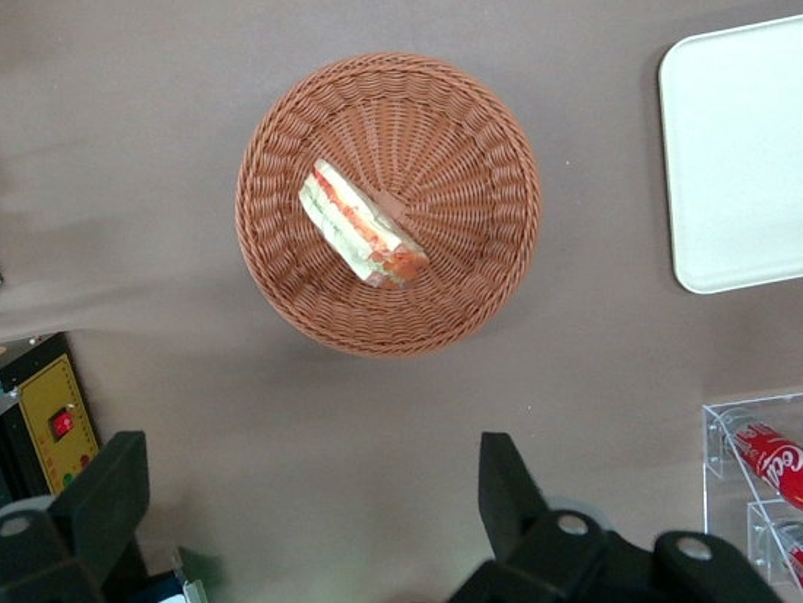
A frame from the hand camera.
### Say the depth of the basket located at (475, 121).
Around 0.55 m.

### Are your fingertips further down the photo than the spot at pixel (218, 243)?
Yes.

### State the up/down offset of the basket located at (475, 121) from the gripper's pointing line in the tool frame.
0.12 m up relative to the gripper axis.

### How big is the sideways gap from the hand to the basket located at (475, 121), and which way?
Something like 0.13 m right.

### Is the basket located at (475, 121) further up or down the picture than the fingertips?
In the picture, the basket located at (475, 121) appears further up.

